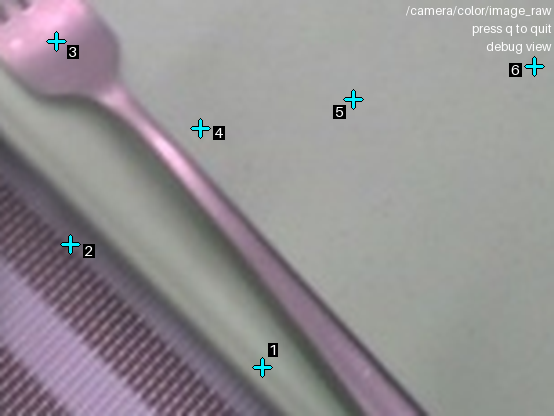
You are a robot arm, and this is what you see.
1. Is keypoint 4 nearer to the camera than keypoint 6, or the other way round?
keypoint 4
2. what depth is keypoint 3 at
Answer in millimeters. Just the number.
164
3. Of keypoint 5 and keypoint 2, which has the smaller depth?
keypoint 2
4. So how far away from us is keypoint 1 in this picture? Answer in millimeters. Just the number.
155
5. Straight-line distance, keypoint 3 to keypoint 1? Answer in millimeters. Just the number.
81
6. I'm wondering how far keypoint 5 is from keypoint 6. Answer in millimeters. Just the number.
49
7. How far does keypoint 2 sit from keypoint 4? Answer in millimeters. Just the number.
38
